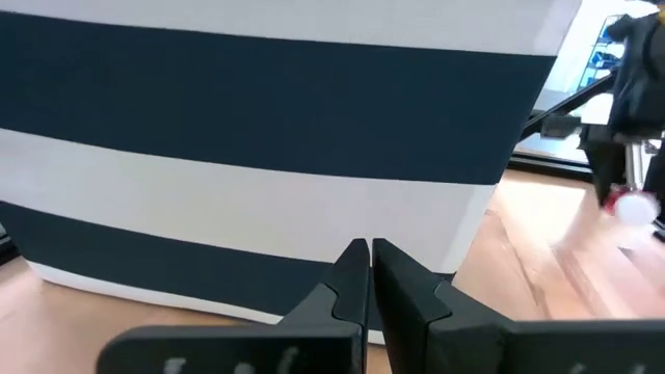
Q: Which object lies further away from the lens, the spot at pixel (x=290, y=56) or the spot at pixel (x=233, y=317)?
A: The more distant is the spot at pixel (x=233, y=317).
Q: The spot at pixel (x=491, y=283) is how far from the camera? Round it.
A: Its depth is about 34 cm.
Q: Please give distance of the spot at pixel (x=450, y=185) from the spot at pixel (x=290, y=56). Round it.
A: roughly 10 cm
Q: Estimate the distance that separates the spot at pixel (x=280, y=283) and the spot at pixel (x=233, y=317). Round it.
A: Around 7 cm.
